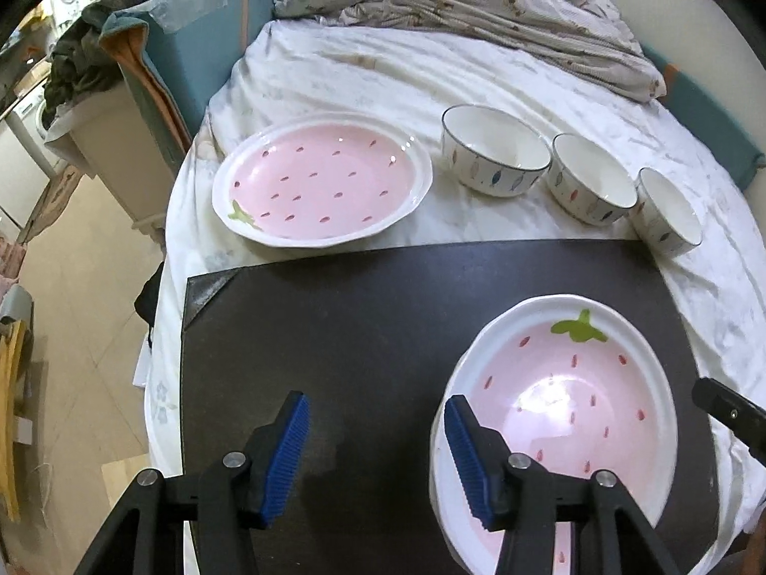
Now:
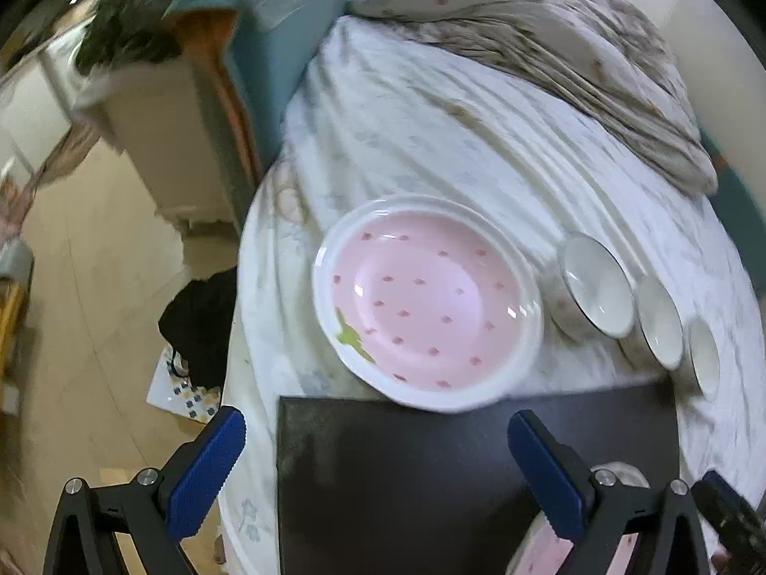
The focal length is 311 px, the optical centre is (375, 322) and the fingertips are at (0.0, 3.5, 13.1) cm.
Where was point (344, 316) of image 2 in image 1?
[240, 206]
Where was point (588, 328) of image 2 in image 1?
[488, 168]
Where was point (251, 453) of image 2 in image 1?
[164, 336]
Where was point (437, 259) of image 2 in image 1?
[331, 157]
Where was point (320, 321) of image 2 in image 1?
[216, 211]
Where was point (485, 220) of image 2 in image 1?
[374, 119]
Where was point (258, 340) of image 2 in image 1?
[175, 244]
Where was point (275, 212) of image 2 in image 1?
[195, 158]
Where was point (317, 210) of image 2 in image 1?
[228, 149]
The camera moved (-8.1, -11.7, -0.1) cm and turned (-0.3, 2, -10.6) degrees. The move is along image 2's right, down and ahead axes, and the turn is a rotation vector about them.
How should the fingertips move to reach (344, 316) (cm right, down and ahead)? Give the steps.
In image 1: (240, 206)
Lens distortion: too large to triangulate
Depth by eye: about 23.8 cm
Right of the camera = (x - centre x) * depth / focal length = (344 - 375) * 23.8 / 311 = -2.4 cm
Down from the camera = (y - centre y) * depth / focal length = (316 - 322) * 23.8 / 311 = -0.5 cm
From the fingertips = (right, down, depth) - fingertips = (-2.4, -0.5, 23.8) - (0.0, 3.5, 13.1) = (-2.4, -4.0, 10.7) cm
Would the fingertips close on that exact spot? no
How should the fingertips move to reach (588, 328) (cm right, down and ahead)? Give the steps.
In image 1: (488, 168)
Lens distortion: too large to triangulate
Depth by eye: about 23.8 cm
Right of the camera: about 19.6 cm
Down from the camera: about 0.5 cm
From the fingertips = (right, down, depth) - fingertips = (19.6, 0.5, 23.8) - (0.0, 3.5, 13.1) = (19.6, -3.0, 10.7) cm
Would the fingertips close on that exact spot? no
